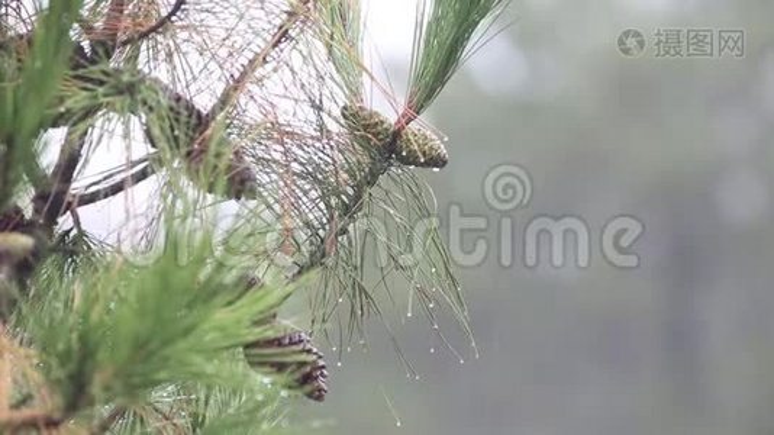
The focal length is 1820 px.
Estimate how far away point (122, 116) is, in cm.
120.2
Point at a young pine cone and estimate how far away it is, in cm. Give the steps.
Position in the image: (293, 361)
Endpoints: (254, 342), (326, 382)
Apparent span = √((326 − 254)² + (382 − 342)²) = 82 px
Actual span ≈ 5.8 cm
Depth = focal length × actual span ÷ apparent span = 1820 × 5.8 ÷ 82 = 128.7 cm
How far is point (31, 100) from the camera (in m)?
1.056
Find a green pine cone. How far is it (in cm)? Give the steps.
Position in the image: (421, 150)
Endpoints: (397, 142), (448, 160)
Apparent span = √((448 − 397)² + (160 − 142)²) = 54 px
Actual span ≈ 4.3 cm
Depth = focal length × actual span ÷ apparent span = 1820 × 4.3 ÷ 54 = 144.9 cm
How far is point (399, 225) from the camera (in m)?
1.505
